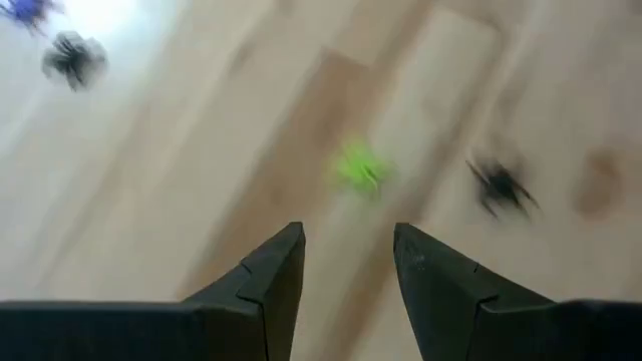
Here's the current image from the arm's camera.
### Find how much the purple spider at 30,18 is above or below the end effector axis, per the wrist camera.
The gripper's vertical error to the purple spider at 30,18, expressed in its own frame, is 83 millimeters up.

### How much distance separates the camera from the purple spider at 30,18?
Judging by eye, the purple spider at 30,18 is 200 millimeters from the camera.

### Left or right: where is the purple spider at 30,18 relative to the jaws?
The side of the gripper that the purple spider at 30,18 is on is the left.

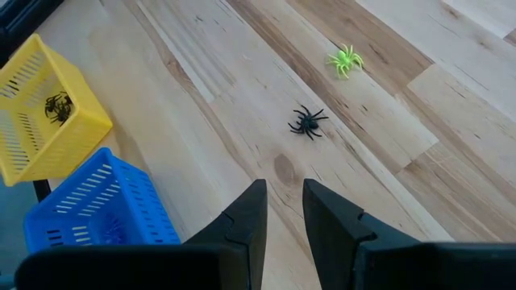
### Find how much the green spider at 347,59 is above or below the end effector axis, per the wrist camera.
The gripper's vertical error to the green spider at 347,59, expressed in its own frame, is 45 millimeters up.

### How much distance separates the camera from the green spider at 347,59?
Judging by eye, the green spider at 347,59 is 237 millimeters from the camera.

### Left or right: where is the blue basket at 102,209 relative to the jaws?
The side of the gripper that the blue basket at 102,209 is on is the left.

